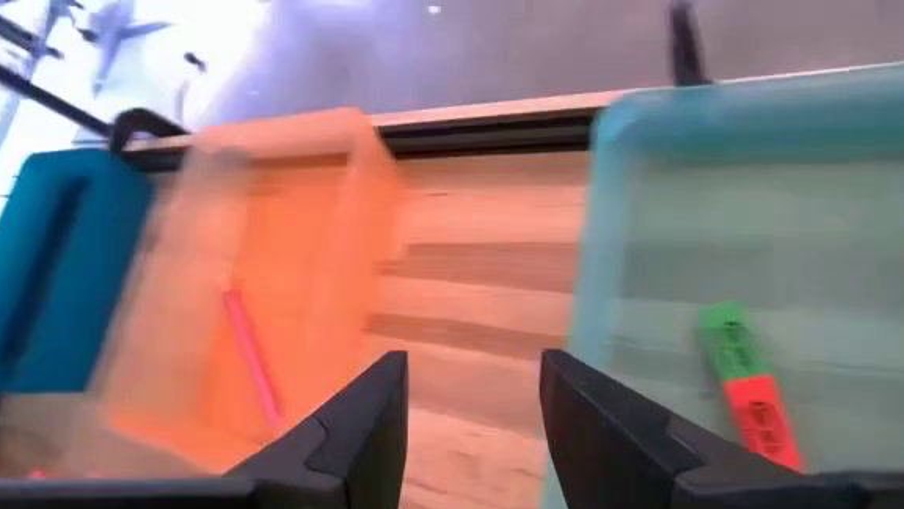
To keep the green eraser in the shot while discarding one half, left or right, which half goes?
left
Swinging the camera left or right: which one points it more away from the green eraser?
left
